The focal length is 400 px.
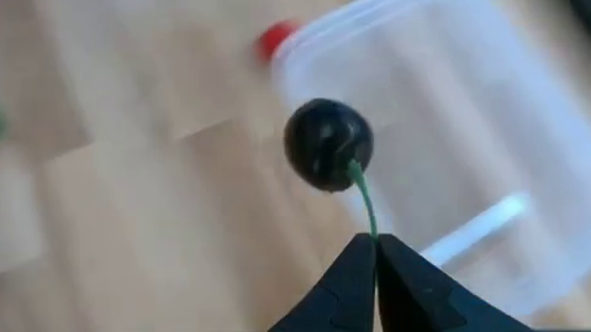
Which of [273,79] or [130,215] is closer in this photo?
[130,215]

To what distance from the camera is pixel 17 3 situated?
0.286 m

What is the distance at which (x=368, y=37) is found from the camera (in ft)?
0.910

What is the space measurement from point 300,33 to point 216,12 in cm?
5.9

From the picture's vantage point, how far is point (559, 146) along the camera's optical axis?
25.0cm

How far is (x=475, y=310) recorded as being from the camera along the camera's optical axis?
0.061 metres

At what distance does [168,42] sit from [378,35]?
0.463 feet

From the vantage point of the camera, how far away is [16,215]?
0.793ft

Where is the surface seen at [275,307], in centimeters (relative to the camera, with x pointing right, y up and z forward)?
(-1.0, -7.9, 22.2)

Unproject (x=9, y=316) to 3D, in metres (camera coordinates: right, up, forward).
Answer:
(-0.150, -0.080, 0.224)

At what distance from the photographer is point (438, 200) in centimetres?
23.9

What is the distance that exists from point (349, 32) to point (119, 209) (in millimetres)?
186

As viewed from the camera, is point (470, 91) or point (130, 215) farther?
point (470, 91)

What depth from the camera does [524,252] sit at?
8.99 inches

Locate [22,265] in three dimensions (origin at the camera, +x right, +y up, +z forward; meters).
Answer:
(-0.148, -0.055, 0.232)

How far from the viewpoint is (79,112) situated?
10.27 inches

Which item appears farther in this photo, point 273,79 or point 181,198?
point 273,79

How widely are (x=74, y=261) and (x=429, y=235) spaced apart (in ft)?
0.666

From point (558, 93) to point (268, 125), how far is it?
20.1 cm

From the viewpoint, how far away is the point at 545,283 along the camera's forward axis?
22.2cm

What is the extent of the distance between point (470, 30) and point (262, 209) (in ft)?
0.637
